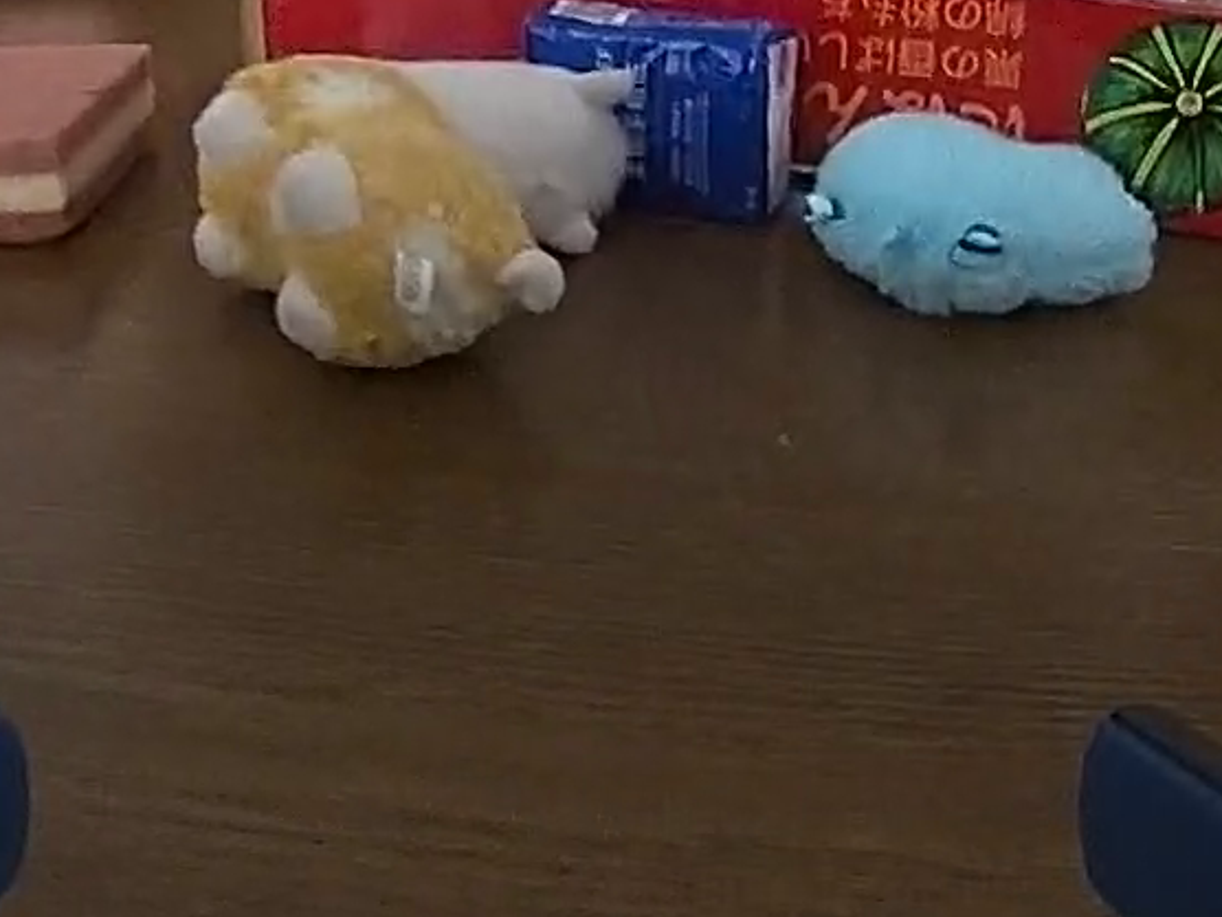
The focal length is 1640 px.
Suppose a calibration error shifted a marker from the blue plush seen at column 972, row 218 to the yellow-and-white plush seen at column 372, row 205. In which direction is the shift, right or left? left
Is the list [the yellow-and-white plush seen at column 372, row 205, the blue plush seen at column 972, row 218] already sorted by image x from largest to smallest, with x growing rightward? no
